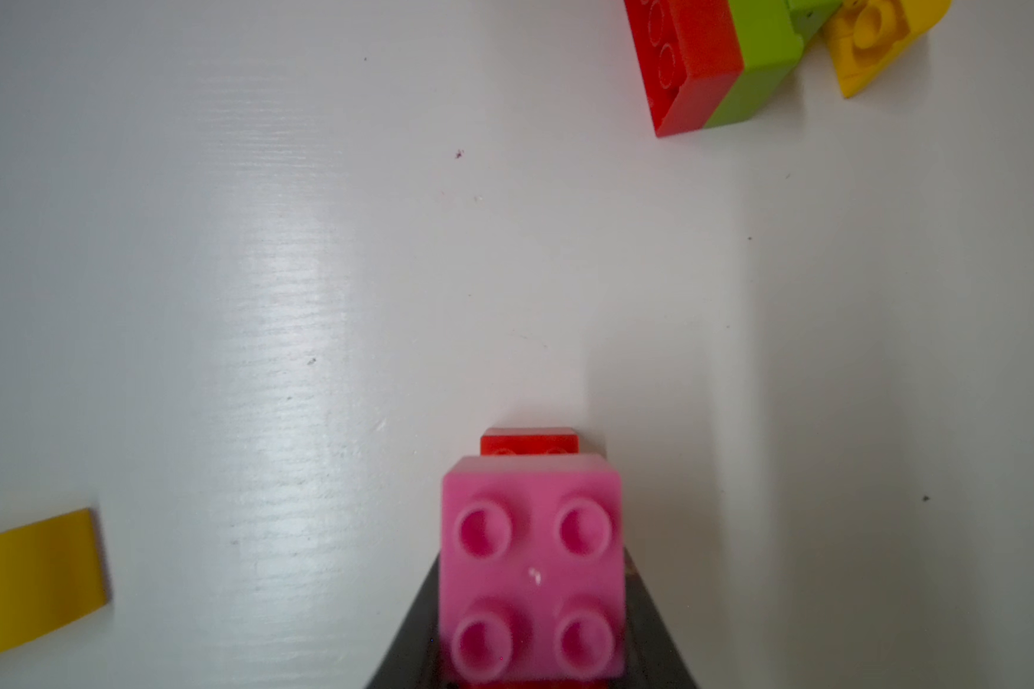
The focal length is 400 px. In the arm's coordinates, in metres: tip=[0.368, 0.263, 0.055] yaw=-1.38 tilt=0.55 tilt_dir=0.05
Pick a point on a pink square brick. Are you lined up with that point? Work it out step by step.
Pink square brick: at (532, 614)
Where the gripper would land: (529, 576)
Gap right in the picture ≈ -0.002 m
Gap up in the picture ≈ 0.005 m, ignoring height (the point only appears below the landing spot because of the viewpoint)
Picture right, in the arm's axes = (cos(yaw), sin(yaw)) = (cos(-1.38), sin(-1.38)) = (0.190, -0.982)
Picture up, in the arm's axes = (-sin(yaw), cos(yaw)) = (0.982, 0.190)
Move = gap right · picture right + gap up · picture up = -0.002 · (0.190, -0.982) + 0.005 · (0.982, 0.190) = (0.005, 0.003) m
New position = tip + move = (0.368, 0.263) + (0.005, 0.003) = (0.373, 0.266) m
Length of the move = √(0.005² + 0.003²) = 0.006 m
Lined up (within 0.02 m)? 0.006 < 0.02, so yes
